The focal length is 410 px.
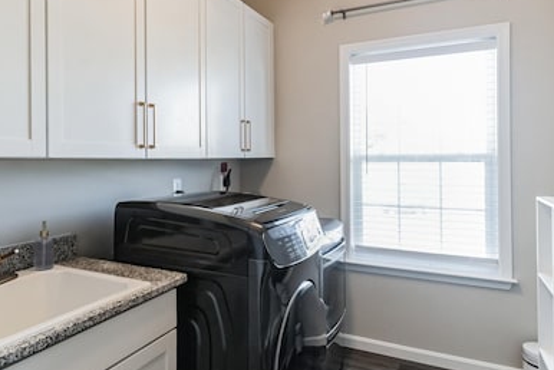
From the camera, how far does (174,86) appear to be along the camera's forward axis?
1.92 meters

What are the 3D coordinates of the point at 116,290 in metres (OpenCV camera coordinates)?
(-0.56, 0.37, 1.40)

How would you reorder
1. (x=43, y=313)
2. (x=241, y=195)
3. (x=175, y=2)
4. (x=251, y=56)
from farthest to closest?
1. (x=251, y=56)
2. (x=241, y=195)
3. (x=175, y=2)
4. (x=43, y=313)

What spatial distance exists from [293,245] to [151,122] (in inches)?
32.2

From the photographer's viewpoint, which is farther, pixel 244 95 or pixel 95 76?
pixel 244 95

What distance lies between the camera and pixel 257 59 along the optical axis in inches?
111

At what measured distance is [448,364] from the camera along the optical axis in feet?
9.22

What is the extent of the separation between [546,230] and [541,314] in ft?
1.11

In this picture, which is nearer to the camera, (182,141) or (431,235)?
(182,141)

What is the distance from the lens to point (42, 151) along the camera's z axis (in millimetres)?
1262

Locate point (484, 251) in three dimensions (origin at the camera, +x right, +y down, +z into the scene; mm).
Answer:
(1237, 390, 2736)

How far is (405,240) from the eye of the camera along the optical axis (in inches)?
114

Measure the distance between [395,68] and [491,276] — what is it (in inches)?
55.8

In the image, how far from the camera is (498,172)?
263 centimetres

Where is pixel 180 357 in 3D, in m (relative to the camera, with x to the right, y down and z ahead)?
(-0.38, 0.66, 1.60)

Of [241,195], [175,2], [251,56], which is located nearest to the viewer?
[175,2]

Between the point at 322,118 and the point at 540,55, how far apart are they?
1305mm

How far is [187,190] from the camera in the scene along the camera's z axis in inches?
104

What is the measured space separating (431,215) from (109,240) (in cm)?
201

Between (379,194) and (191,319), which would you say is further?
(379,194)

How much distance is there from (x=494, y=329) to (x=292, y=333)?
158 cm

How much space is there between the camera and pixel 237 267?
4.96 ft

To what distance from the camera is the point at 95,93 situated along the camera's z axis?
145cm
